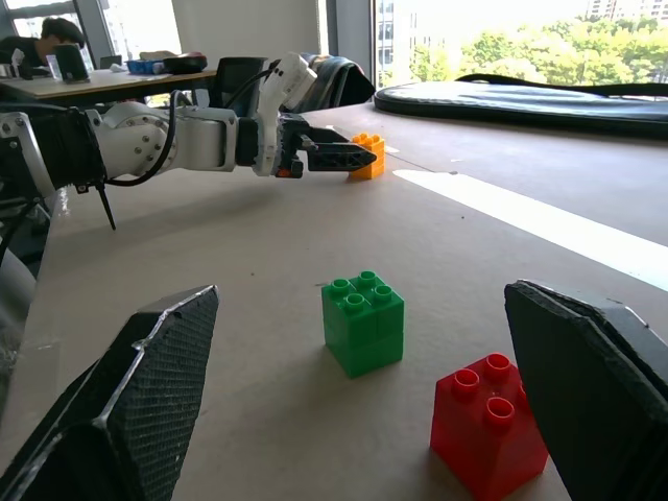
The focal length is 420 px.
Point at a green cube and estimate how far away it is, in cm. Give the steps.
Pixel: (362, 323)
Endpoints: (351, 277), (378, 368)
Apparent span = √((378 - 351)² + (368 - 277)²) = 95 px
Real span ≈ 4.7 cm
Depth = focal length × real span / apparent span = 420 × 4.7 / 95 = 20.8 cm
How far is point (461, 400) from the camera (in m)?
0.14
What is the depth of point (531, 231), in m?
0.33
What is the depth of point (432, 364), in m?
0.21
